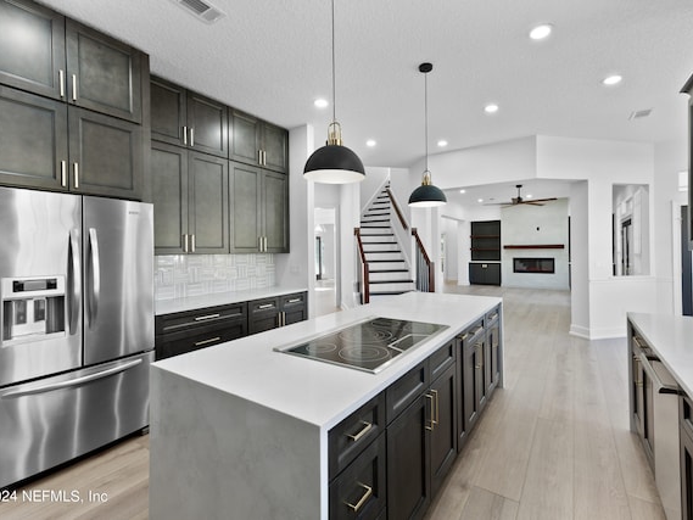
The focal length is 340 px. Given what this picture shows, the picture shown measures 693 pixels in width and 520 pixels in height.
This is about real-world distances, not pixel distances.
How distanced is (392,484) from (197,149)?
3291 millimetres

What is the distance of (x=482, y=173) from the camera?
17.1 feet

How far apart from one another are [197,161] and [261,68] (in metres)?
1.08

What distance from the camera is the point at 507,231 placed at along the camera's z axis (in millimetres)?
11465

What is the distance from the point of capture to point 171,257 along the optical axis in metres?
3.57

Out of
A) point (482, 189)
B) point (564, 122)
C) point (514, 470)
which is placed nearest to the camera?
point (514, 470)

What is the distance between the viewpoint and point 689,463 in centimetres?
123

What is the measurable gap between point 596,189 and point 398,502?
5.42m

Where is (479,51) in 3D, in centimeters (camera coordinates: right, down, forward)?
(106, -166, 269)

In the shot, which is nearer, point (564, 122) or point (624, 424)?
point (624, 424)

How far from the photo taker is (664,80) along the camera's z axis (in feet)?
10.1

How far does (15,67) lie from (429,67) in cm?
282

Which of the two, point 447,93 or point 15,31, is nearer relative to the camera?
point 15,31

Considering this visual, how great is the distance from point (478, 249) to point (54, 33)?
12219 millimetres

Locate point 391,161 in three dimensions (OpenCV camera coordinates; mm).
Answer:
(824, -1774, 6153)

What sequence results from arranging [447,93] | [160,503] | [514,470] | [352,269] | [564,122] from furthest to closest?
1. [352,269]
2. [564,122]
3. [447,93]
4. [514,470]
5. [160,503]

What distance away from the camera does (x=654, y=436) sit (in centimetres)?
174

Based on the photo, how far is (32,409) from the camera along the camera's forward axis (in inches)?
84.3

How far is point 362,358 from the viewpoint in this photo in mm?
1521

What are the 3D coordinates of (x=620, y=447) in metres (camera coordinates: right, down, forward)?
(1.89, 1.29, 2.28)

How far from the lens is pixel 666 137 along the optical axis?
15.2ft

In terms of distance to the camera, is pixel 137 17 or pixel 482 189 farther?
pixel 482 189

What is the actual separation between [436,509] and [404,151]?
4851 mm
